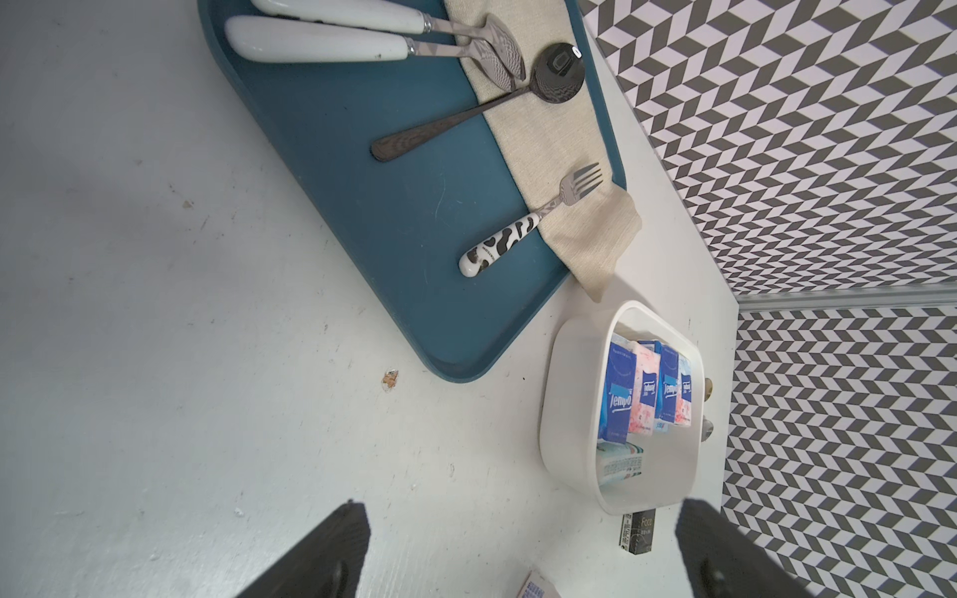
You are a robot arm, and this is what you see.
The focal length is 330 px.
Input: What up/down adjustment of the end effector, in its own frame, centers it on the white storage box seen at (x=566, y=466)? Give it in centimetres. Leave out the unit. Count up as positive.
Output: -13.8
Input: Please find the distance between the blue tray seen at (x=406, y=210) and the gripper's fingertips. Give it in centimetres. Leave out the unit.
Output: 17.4
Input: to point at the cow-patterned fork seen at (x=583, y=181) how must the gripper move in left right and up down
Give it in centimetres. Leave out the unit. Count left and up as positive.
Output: -8.0, 5.0
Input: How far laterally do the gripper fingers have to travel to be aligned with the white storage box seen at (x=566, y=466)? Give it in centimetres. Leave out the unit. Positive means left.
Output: -5.3
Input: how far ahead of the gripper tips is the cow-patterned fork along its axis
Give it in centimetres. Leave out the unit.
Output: 28.0
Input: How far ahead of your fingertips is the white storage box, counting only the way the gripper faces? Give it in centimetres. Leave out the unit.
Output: 13.0
